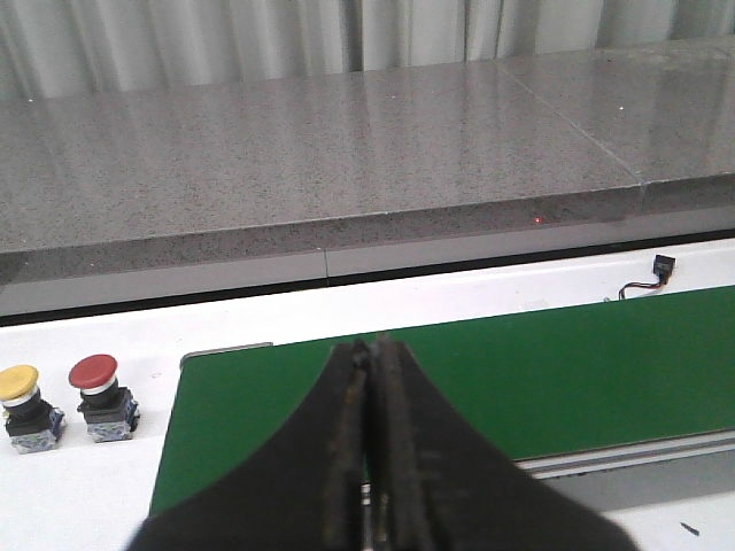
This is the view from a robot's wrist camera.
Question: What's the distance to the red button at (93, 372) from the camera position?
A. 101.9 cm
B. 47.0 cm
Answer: B

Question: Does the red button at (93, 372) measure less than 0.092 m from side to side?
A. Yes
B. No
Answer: A

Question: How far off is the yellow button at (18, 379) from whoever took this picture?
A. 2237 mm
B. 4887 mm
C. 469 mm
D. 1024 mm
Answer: C

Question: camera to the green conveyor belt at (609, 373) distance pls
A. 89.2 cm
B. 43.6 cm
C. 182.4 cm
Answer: B

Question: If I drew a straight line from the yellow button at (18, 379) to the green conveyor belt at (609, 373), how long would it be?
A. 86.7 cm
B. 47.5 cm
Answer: B

